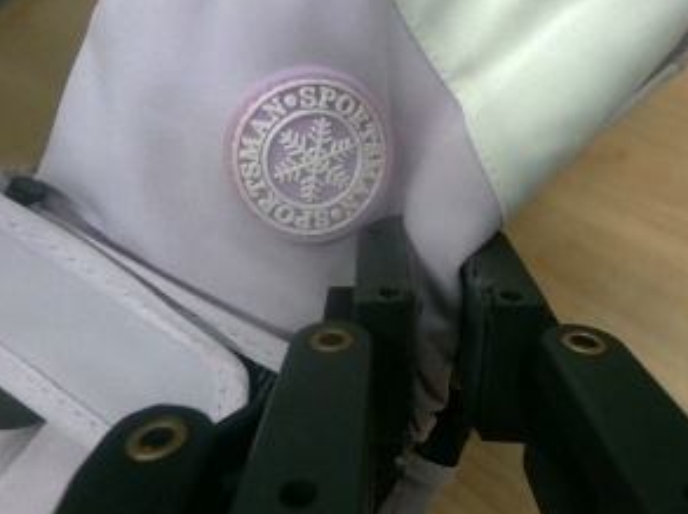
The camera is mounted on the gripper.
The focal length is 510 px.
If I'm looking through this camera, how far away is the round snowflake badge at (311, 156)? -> The depth is 9.0cm.
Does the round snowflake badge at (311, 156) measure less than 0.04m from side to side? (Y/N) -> Y.
